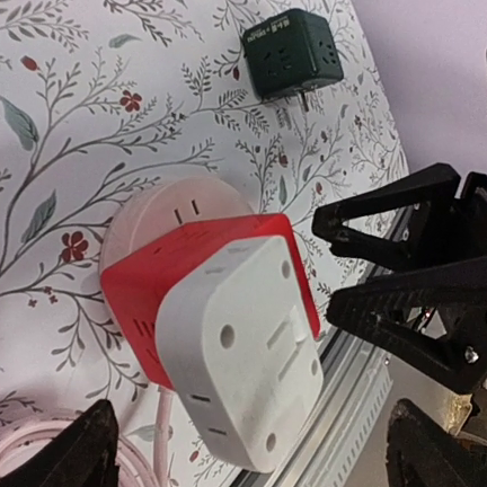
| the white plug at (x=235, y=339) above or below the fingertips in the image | above |
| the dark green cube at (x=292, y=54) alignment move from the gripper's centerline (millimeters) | right: 28, then up: 91 |
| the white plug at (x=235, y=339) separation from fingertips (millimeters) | 25 |
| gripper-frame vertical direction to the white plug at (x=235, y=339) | up |
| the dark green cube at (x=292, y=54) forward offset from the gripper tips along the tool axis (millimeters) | 225 |
